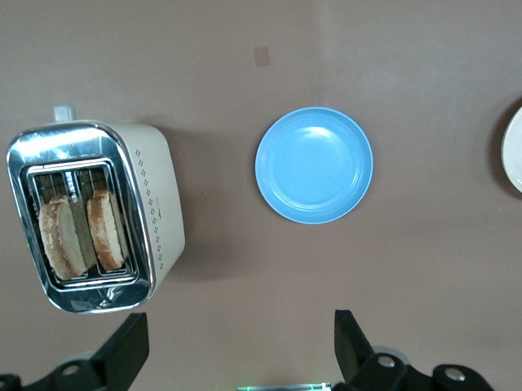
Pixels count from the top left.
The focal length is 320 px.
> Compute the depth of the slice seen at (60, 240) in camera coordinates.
It's about 358 mm away.
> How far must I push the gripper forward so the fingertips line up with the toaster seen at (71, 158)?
219 mm.
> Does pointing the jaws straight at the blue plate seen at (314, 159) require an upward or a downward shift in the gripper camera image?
Up.
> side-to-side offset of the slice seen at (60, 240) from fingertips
Probably 222 mm to the left.
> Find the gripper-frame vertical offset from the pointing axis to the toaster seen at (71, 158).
Shift 92 mm up.
